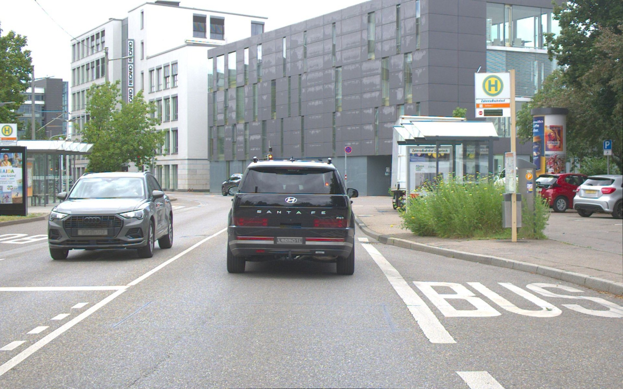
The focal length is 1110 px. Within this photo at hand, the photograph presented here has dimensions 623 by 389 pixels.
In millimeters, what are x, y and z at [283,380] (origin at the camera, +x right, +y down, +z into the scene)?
(-190, 1364, 8014)

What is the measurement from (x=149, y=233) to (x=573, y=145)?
31.2m

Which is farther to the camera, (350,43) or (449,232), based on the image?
(350,43)

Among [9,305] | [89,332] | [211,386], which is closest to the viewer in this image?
[211,386]

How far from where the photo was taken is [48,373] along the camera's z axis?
8344mm

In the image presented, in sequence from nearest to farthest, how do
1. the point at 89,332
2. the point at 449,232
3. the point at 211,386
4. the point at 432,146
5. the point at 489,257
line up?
the point at 211,386 < the point at 89,332 < the point at 489,257 < the point at 449,232 < the point at 432,146

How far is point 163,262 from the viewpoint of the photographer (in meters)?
18.8

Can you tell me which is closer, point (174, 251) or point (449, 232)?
point (174, 251)

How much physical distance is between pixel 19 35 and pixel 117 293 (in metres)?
59.3

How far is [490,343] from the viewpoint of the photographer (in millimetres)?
9967

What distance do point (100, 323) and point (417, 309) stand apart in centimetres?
356

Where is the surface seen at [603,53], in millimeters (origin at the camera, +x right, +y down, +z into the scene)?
(11151, -5181, 42200)

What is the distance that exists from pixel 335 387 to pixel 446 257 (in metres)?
13.3

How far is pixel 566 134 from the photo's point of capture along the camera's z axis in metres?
47.6

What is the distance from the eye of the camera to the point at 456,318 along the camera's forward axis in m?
11.6

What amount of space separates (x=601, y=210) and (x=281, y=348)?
2831 centimetres

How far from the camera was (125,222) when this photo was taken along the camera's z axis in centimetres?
2008

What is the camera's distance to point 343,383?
8.01 metres

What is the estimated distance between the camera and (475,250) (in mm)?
21070

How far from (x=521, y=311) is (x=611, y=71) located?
29.0 meters

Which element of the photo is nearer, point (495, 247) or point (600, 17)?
point (495, 247)

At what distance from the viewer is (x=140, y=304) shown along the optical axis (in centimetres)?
1273

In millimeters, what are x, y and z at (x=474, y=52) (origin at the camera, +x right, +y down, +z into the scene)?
(10335, -8605, 69545)
